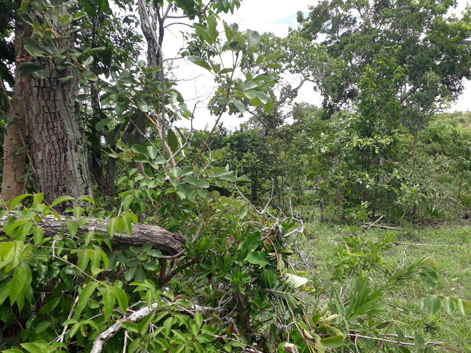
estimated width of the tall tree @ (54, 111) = 1.4ft
